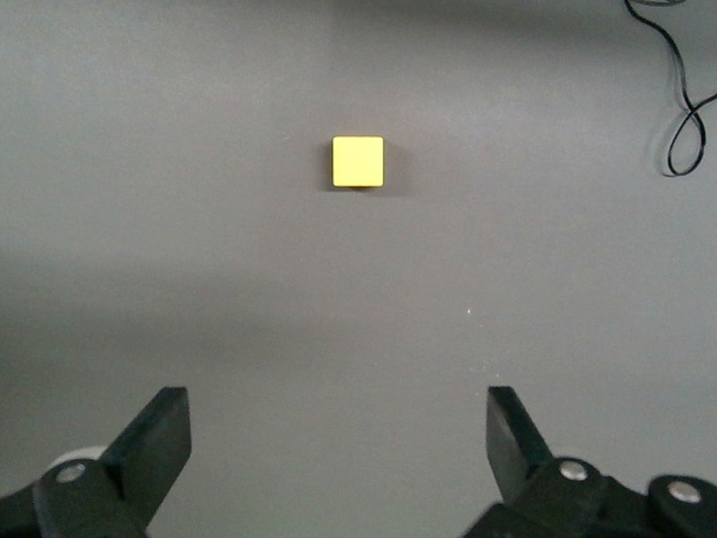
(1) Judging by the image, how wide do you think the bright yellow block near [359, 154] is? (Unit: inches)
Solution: about 2.0 inches
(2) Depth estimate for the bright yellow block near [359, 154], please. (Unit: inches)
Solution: about 20.5 inches
